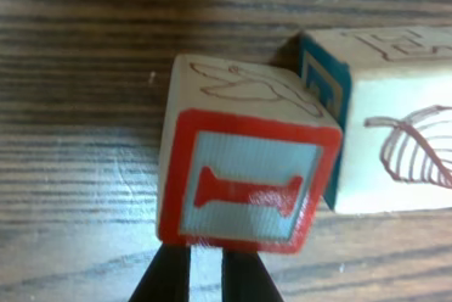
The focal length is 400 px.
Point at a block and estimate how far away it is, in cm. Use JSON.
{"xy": [252, 135], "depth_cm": 6.5}
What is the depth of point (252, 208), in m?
0.070
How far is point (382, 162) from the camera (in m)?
0.071
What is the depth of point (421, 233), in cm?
12.0
